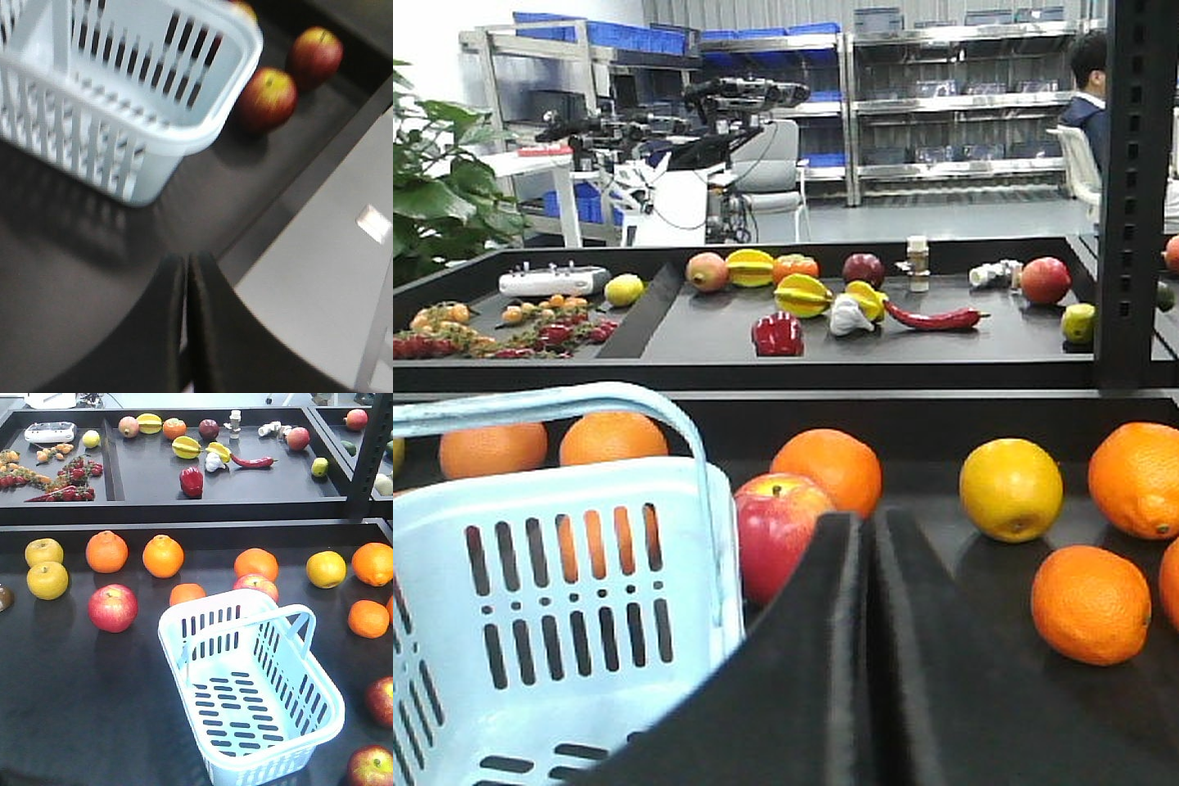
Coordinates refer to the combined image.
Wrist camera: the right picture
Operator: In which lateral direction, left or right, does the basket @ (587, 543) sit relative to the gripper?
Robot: Left.
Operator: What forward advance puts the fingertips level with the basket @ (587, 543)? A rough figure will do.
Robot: Approximately 32 cm.
